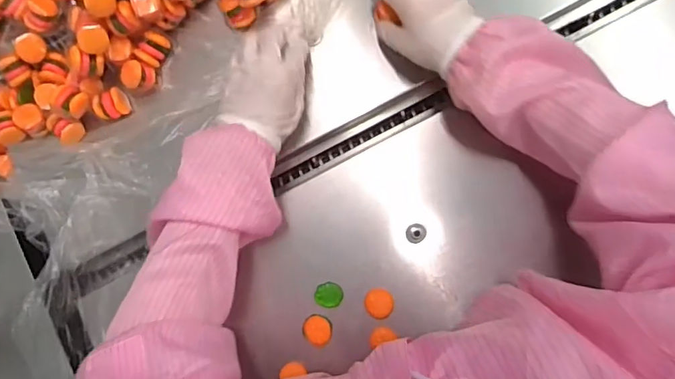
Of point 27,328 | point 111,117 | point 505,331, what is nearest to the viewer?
point 505,331

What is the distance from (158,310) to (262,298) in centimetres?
14.2

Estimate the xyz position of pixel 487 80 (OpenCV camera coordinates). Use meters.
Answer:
(0.117, -0.086, 0.402)

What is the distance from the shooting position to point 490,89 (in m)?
0.404

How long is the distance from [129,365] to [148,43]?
32.8cm

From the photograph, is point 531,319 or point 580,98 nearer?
point 531,319

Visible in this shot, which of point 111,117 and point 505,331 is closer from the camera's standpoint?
point 505,331

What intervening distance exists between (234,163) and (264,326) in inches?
7.35

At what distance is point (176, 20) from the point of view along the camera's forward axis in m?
0.523

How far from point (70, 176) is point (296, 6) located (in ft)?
1.018

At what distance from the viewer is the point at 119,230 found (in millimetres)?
527

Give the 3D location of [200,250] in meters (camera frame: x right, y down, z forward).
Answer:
(-0.115, 0.051, 0.406)

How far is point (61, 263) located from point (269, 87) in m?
0.270

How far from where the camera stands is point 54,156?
21.16 inches

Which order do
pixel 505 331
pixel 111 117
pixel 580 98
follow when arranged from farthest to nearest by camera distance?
1. pixel 111 117
2. pixel 580 98
3. pixel 505 331

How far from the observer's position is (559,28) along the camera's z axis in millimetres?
533

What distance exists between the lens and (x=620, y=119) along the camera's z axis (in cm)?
37.5

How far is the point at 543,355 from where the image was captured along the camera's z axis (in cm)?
29.0

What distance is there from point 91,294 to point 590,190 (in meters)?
0.495

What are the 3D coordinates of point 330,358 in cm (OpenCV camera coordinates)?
(-0.8, 17.3, 50.5)

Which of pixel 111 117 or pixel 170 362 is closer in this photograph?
pixel 170 362

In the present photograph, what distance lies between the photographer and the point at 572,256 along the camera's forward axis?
1.589ft

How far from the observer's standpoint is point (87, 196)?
1.621ft
